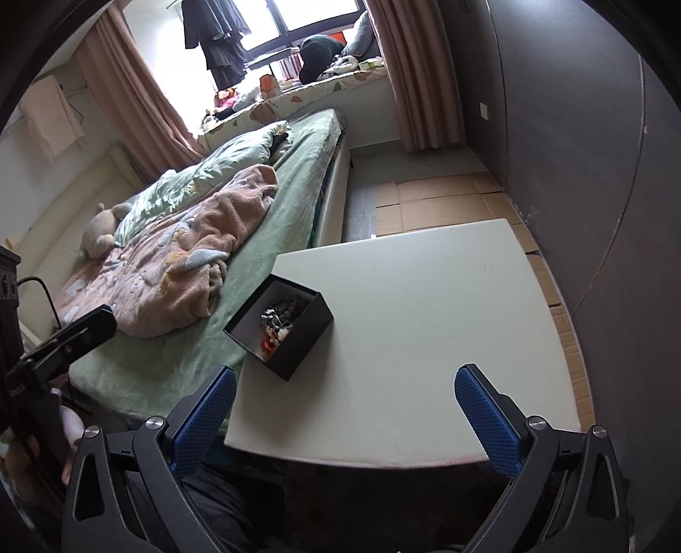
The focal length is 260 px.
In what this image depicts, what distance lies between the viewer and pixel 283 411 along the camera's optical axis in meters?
0.31

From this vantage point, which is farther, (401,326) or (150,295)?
(150,295)

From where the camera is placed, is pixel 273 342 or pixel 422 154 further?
pixel 422 154

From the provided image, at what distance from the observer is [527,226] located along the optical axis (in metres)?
0.91

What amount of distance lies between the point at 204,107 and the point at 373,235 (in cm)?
214.7

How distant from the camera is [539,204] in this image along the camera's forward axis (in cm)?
74.8

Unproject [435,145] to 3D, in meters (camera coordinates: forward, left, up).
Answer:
(1.448, -0.597, 0.967)

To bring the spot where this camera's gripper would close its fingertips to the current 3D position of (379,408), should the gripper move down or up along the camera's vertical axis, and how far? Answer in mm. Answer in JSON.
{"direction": "down", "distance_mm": 95}

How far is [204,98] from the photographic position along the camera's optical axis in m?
1.71

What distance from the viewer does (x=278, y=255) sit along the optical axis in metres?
0.51

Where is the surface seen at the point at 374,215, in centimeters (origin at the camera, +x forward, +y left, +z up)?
(125.6, -15.0, 38.6)

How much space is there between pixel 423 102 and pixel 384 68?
339mm

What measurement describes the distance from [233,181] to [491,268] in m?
0.80

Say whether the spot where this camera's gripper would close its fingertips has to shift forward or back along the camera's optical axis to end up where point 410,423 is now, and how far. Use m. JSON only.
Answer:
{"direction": "forward", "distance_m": 0.123}

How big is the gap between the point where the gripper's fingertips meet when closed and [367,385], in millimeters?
187

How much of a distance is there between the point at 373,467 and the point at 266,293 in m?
0.28

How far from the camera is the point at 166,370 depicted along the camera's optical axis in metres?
0.41

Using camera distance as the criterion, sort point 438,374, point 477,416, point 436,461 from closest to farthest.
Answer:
point 477,416 → point 436,461 → point 438,374

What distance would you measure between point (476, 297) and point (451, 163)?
4.627ft

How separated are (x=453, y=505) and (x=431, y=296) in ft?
1.75

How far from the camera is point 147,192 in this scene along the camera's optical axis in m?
1.25

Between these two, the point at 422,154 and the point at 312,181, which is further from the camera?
the point at 422,154

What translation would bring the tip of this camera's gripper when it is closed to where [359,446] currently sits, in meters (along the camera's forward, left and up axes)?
(0.123, -0.015, -0.131)

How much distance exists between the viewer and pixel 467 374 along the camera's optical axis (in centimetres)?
9.7

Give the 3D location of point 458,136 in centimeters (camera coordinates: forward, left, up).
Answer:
(140.2, -75.7, 104.0)

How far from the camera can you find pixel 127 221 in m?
1.07

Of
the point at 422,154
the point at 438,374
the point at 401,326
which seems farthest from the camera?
the point at 422,154
